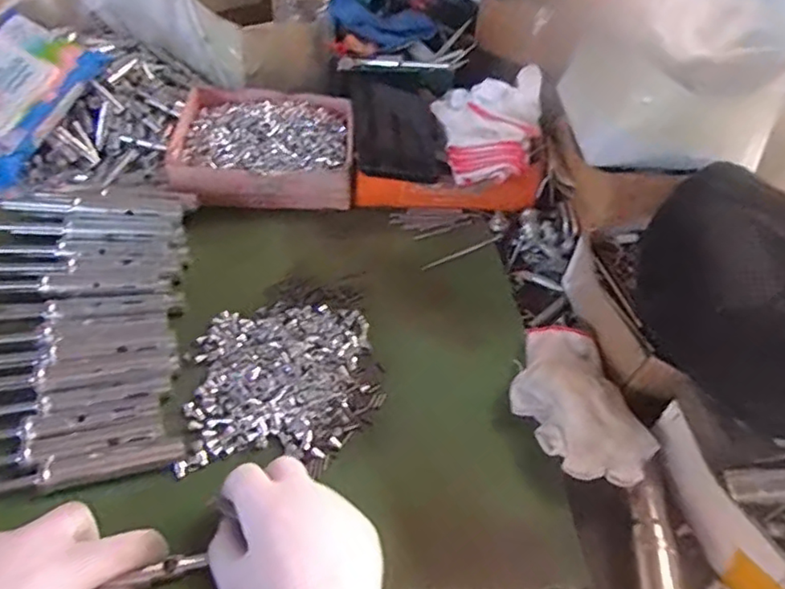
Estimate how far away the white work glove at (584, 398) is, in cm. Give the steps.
Opposite edges: (529, 331), (630, 488)
Actual size ~ 13.4 cm
Size in the image = sqrt((630 - 529)**2 + (488 - 331)**2) = 187 px
Focal length ~ 610 px
Depth = focal length * actual size / size in the image = 610 * 13.4 / 187 = 43.7 cm
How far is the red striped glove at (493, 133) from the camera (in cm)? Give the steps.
Opposite edges: (432, 111), (541, 80)
Actual size ~ 11.3 cm
Size in the image = sqrt((541 - 432)**2 + (111 - 80)**2) = 113 px
Depth = focal length * actual size / size in the image = 610 * 11.3 / 113 = 61.0 cm
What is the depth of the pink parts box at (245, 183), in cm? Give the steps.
Opposite edges: (168, 148), (353, 155)
Actual size ~ 19.2 cm
Size in the image = sqrt((353 - 168)**2 + (155 - 148)**2) = 185 px
Depth = focal length * actual size / size in the image = 610 * 19.2 / 185 = 63.3 cm
